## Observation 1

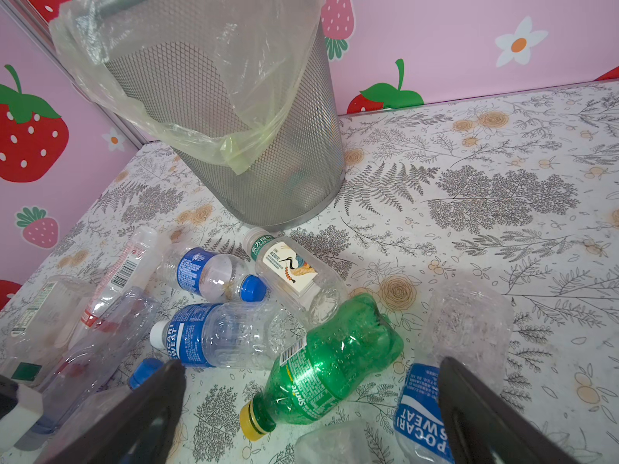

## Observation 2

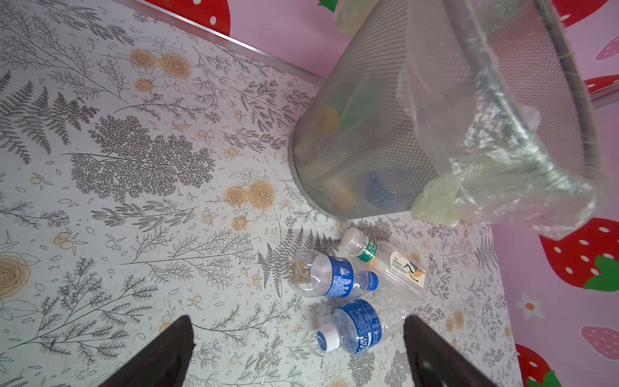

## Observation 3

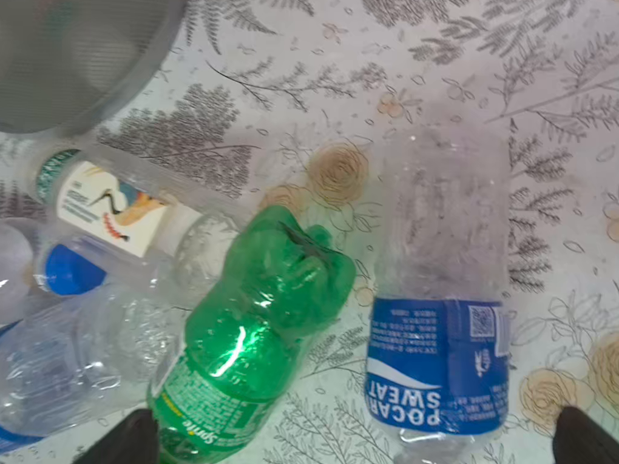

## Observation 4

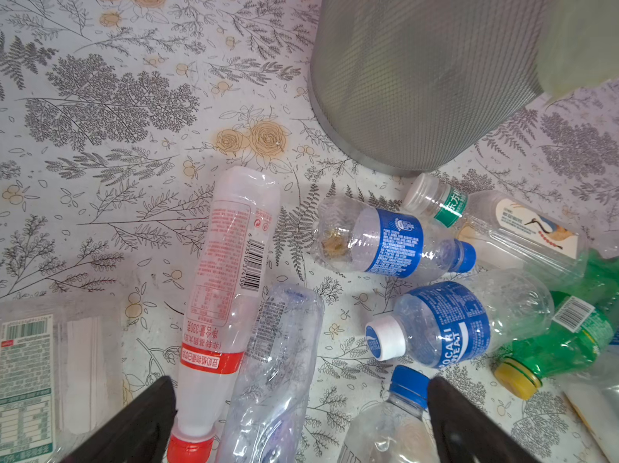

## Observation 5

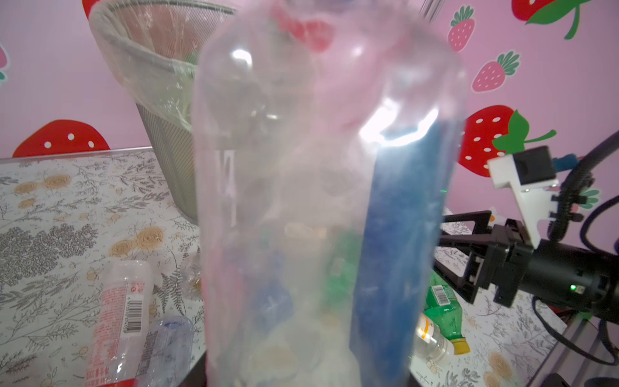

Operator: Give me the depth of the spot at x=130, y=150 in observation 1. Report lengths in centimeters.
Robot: 78.3 cm
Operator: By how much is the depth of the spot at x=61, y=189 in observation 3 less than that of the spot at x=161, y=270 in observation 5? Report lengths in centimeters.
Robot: 11.6 cm
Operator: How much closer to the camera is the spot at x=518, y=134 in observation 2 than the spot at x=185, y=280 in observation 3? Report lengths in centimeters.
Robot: 8.6 cm
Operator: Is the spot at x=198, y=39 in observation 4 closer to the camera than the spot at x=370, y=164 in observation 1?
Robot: yes
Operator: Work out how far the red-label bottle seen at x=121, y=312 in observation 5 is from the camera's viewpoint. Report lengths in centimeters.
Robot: 26.4 cm
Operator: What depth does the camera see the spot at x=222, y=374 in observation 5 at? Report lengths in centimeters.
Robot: 7.0 cm
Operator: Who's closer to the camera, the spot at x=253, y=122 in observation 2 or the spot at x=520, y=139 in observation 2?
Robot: the spot at x=520, y=139 in observation 2
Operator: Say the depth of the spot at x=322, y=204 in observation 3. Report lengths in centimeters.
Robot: 25.1 cm
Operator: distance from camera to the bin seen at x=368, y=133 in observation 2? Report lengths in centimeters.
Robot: 22.2 cm
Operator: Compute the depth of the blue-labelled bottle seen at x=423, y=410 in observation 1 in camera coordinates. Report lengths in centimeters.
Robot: 18.0 cm
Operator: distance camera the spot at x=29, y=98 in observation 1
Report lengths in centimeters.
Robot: 57.7 cm
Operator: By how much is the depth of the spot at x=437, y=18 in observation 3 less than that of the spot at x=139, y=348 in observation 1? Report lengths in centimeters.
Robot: 12.0 cm
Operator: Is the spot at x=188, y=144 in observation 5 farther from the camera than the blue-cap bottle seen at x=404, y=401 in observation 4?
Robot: yes
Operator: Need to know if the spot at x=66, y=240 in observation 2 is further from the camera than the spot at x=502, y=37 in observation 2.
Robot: no
